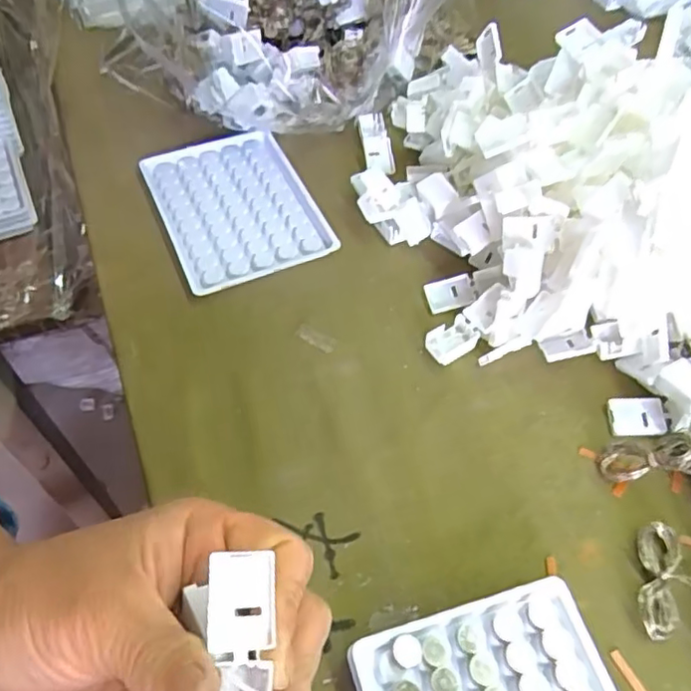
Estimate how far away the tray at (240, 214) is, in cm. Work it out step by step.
Edge pixels: (212, 140), (268, 275)
Real size ≈ 9.4 cm
Size in the image = √((268 − 212)² + (275 − 140)²) = 146 px
Focal length ≈ 630 px
Depth = focal length × real size / size in the image = 630 × 9.4 / 146 = 40.6 cm
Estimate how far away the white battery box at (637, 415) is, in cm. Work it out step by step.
Edge pixels: (607, 417), (666, 416)
Real size ≈ 3.1 cm
Size in the image = √((666 − 607)² + (417 − 416)²) = 59 px
Depth = focal length × real size / size in the image = 630 × 3.1 / 59 = 33.1 cm
